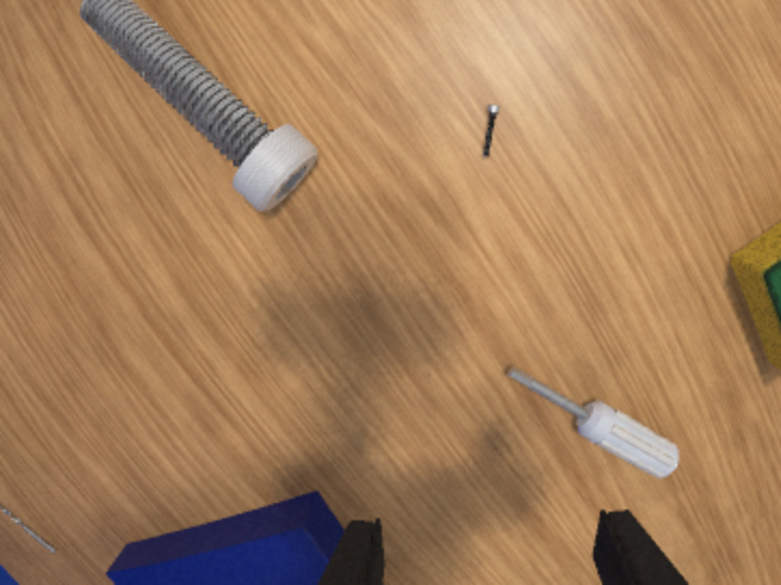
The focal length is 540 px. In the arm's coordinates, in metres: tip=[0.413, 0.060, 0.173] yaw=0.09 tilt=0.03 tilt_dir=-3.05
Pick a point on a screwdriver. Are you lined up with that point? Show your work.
Screwdriver: at (611, 430)
Going straight down, the gripper lands at: (472, 335)
Offset right in the image ≈ 0.057 m
Offset up in the image ≈ -0.036 m
Image right, in the arm's axes = (cos(yaw), sin(yaw)) = (cos(0.09), sin(0.09)) = (0.996, 0.090)
Image up, in the arm's axes = (-sin(yaw), cos(yaw)) = (-0.090, 0.996)
Move = offset right × image right + offset up × image up = 0.057 × (0.996, 0.090) + (-0.036) × (-0.090, 0.996) = (0.060, -0.031) m
Goal = tip + move = (0.413, 0.060) + (0.060, -0.031) = (0.473, 0.029) m
Distance to move = √(0.060² + (-0.031)²) = 0.068 m
Lined up (within 0.02 m)? 0.068 ≥ 0.02, so no
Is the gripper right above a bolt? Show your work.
Bolt: at (490, 128)
Going straight down, the gripper lands at: (472, 335)
Offset right in the image ≈ 0.007 m
Offset up in the image ≈ 0.082 m
Image right, in the arm's axes = (cos(yaw), sin(yaw)) = (cos(0.09), sin(0.09)) = (0.996, 0.090)
Image up, in the arm's axes = (-sin(yaw), cos(yaw)) = (-0.090, 0.996)
Move = offset right × image right + offset up × image up = 0.007 × (0.996, 0.090) + 0.082 × (-0.090, 0.996) = (0.000, 0.082) m
Goal = tip + move = (0.413, 0.060) + (0.000, 0.082) = (0.413, 0.142) m
Distance to move = √(0.000² + 0.082²) = 0.082 m
Lined up (within 0.02 m)? 0.082 ≥ 0.02, so no
